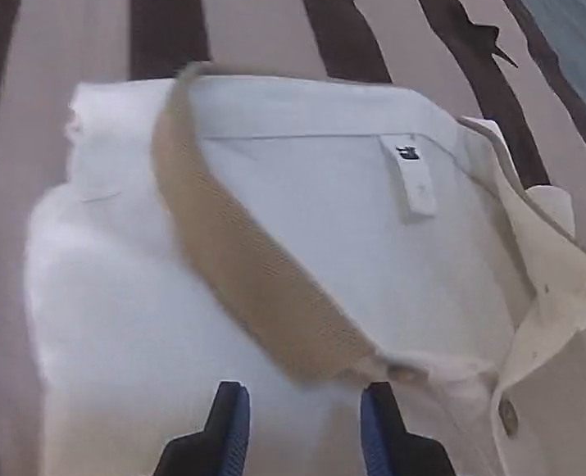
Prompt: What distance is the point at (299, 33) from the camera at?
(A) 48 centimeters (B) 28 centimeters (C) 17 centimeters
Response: B

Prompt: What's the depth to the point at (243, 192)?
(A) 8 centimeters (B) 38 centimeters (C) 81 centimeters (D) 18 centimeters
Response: D

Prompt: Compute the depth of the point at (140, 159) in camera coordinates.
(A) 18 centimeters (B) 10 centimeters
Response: A

